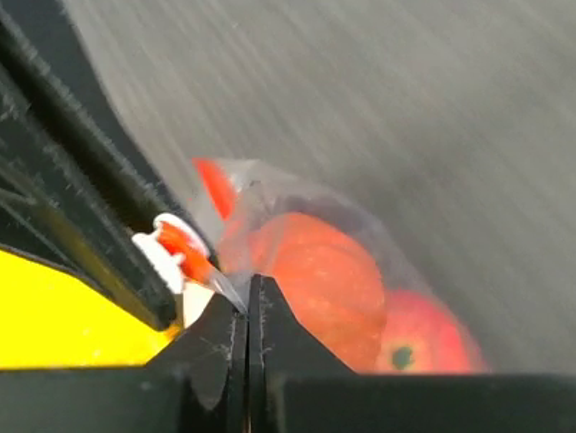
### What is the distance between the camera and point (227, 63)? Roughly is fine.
roughly 19 inches

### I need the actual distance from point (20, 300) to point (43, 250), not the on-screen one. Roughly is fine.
roughly 14 inches

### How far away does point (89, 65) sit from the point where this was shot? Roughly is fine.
roughly 5 inches

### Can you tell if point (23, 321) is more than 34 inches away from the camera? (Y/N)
N

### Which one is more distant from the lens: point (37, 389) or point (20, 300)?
point (20, 300)

